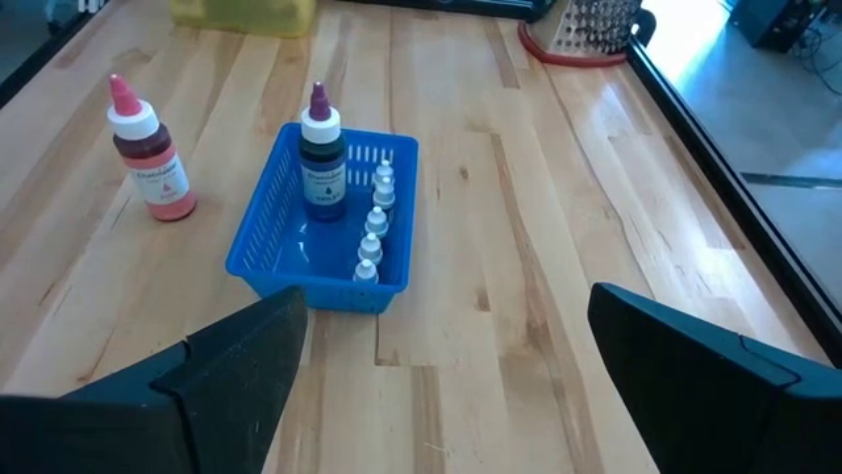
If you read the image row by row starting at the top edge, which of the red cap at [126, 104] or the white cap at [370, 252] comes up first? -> The red cap.
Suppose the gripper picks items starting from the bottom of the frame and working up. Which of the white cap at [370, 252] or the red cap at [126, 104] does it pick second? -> The red cap.
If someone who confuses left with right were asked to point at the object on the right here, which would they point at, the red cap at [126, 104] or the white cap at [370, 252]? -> The red cap.
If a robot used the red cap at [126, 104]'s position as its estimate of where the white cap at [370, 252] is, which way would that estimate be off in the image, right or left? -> Left.
